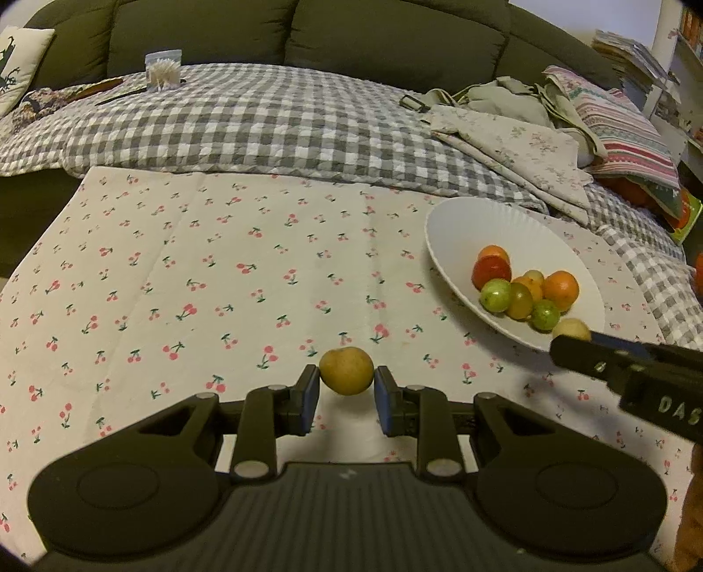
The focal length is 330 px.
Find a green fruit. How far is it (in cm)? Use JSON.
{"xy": [496, 291], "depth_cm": 23.7}
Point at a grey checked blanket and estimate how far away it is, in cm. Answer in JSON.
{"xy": [237, 118], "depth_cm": 36.7}
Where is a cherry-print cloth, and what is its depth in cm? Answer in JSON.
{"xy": [164, 288], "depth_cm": 24.5}
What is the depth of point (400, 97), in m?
0.635
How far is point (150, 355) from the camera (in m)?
0.204
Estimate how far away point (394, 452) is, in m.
0.189
